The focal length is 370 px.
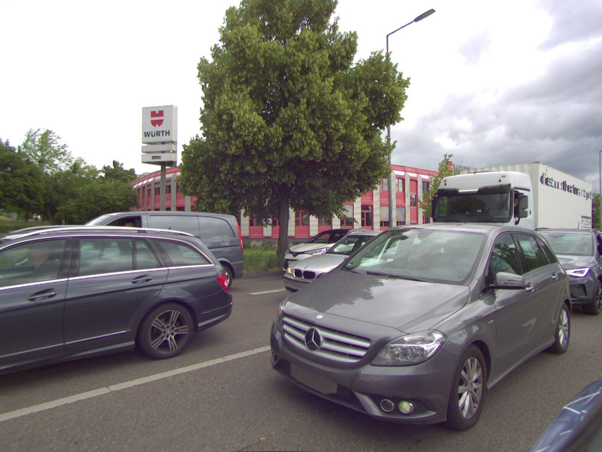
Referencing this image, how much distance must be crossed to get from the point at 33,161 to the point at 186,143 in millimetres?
44015

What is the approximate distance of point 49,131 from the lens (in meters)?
46.8

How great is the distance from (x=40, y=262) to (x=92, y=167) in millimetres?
61079

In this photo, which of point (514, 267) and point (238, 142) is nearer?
point (514, 267)

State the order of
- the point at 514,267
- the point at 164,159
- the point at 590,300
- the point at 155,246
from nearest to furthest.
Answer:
the point at 514,267, the point at 155,246, the point at 590,300, the point at 164,159

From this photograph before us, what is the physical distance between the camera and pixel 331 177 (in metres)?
16.1

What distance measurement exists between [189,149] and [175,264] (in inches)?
402

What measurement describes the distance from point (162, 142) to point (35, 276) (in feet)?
66.5

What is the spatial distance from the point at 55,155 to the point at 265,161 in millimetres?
48681

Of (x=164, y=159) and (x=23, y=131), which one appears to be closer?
(x=164, y=159)

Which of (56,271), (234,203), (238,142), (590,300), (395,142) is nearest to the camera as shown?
(56,271)

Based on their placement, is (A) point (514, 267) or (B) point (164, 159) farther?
(B) point (164, 159)

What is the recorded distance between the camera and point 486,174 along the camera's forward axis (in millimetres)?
11952

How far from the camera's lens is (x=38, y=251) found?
11.9 ft

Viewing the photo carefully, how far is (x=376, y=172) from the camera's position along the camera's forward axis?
16.2 metres

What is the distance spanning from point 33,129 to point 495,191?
53.9m

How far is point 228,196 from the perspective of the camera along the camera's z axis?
543 inches

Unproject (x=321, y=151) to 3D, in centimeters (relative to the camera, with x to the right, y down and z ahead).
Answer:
(65, -233, 1222)

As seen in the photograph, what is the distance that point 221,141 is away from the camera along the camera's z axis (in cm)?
1136

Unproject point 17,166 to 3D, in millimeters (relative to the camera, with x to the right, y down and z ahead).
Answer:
(-32466, -6558, 40566)

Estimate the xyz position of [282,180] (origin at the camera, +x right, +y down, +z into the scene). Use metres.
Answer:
(-0.77, -1.82, 15.47)

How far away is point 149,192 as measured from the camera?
41497 millimetres

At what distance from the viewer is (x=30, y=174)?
139 feet
